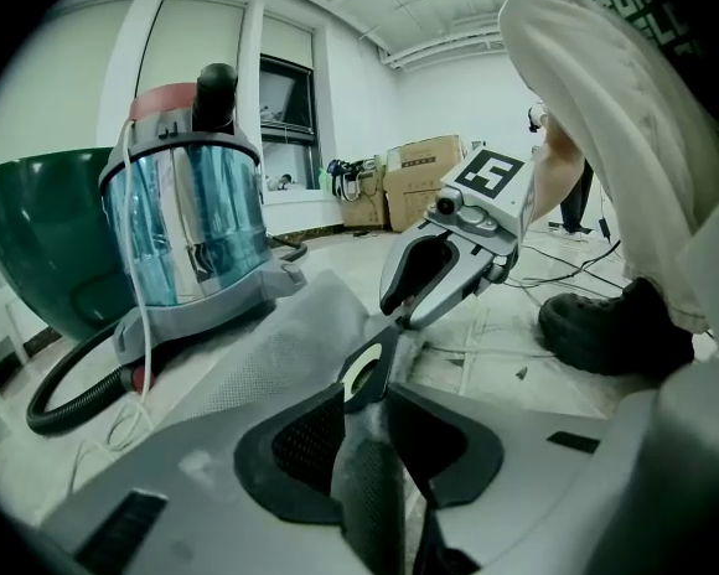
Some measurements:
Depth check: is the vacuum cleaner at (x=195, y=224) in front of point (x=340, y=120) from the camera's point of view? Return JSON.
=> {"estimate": true}
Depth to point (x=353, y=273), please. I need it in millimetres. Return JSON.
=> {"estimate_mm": 568}
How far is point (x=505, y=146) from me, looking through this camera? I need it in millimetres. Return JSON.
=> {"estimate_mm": 1630}
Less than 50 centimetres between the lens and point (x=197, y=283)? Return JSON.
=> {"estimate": true}
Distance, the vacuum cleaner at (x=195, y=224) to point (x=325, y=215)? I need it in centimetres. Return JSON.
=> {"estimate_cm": 155.9}
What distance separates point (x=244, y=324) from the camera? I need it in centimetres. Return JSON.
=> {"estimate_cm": 33.9}
